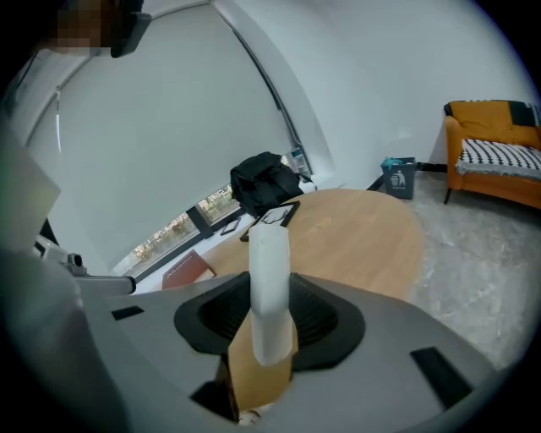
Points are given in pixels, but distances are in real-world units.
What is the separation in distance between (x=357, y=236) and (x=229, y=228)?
69.1 cm

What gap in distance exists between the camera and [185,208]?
27.54 inches

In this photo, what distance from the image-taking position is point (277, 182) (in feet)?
2.224

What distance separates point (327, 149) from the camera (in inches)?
28.34

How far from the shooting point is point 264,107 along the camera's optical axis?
2.499 feet

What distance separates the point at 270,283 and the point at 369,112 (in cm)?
146.6

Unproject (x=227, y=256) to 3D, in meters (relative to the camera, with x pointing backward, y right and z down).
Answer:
(-0.371, -0.134, 0.129)

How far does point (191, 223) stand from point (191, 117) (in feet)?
2.338

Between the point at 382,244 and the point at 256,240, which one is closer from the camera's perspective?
the point at 256,240

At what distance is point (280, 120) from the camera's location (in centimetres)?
83.4

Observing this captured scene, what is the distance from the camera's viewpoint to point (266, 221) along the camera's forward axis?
44.2 centimetres

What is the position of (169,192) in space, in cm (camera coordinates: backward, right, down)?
(-64.0, -60.9, -13.4)

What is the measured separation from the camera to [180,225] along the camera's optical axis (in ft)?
2.704

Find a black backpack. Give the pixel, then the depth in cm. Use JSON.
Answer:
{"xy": [263, 182], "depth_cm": 68.0}

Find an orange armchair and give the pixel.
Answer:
(482, 183)

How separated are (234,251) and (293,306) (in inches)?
12.40

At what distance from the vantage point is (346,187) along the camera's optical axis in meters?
0.831

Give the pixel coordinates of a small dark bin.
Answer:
(397, 178)

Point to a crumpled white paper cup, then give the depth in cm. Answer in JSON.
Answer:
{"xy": [268, 288], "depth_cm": 10.0}

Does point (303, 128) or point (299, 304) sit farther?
point (303, 128)

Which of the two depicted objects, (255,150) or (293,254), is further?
(255,150)
